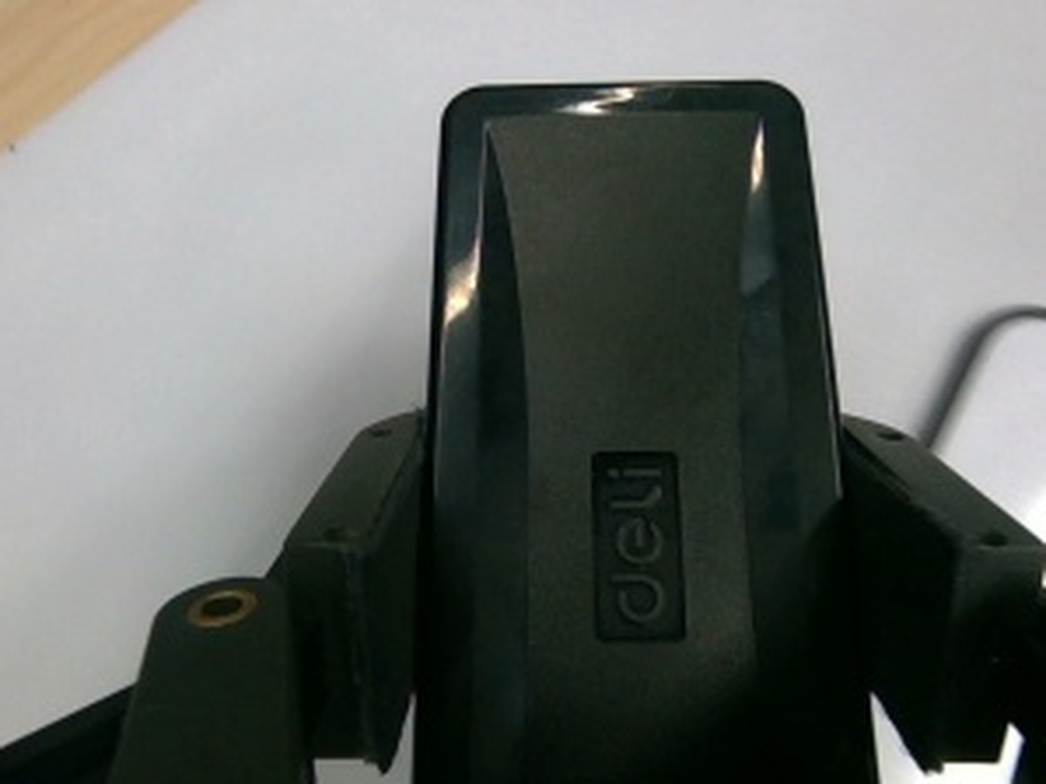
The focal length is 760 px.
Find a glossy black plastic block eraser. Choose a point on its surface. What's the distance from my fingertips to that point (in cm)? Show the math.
Where the fingertips would meet: pixel (624, 470), depth ≈ 11.4 cm
Glossy black plastic block eraser: pixel (645, 698), depth ≈ 7.1 cm
Forward = object depth - fingertip depth = 7.1 - 11.4 = -4.3 cm
Right of the fingertips ≈ -0.2 cm
Down from the fingertips ≈ 1.9 cm
Total distance = sqrt(forward^2 + right^2 + down^2) = sqrt((-4.3)^2 + (-0.2)^2 + 1.9^2) = 4.7 cm
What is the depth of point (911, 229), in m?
0.209
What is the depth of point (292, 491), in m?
0.172
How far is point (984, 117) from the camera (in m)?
0.227
